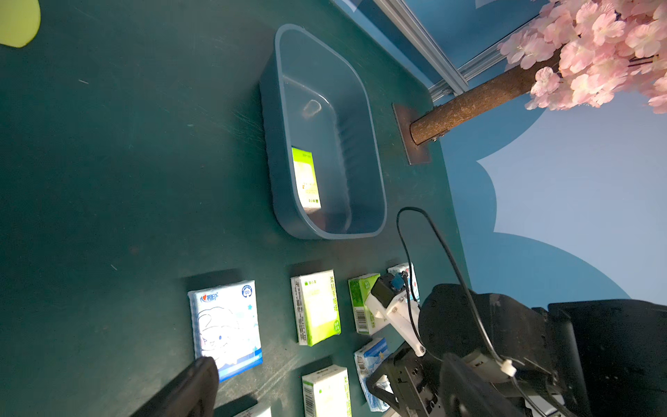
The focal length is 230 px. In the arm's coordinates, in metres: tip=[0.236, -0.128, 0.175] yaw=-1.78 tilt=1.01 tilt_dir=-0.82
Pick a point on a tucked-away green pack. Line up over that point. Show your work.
Tucked-away green pack: pixel (360, 303)
Where the gripper would land: (217, 328)
Error right in the picture ≈ 0.192 m
Error up in the picture ≈ 0.016 m
Picture right, in the arm's axes = (cos(yaw), sin(yaw)) = (cos(-1.78), sin(-1.78)) = (-0.208, -0.978)
Picture up, in the arm's axes = (-sin(yaw), cos(yaw)) = (0.978, -0.208)
Move = error right * picture right + error up * picture up = 0.192 * (-0.208, -0.978) + 0.016 * (0.978, -0.208) = (-0.024, -0.191) m
Target = tip + move = (0.236, -0.128) + (-0.024, -0.191) = (0.212, -0.319) m
Length of the move = sqrt((-0.024)^2 + (-0.191)^2) = 0.193 m
Lined up to begin with (within 0.02 m)? 0.193 >= 0.02, so no
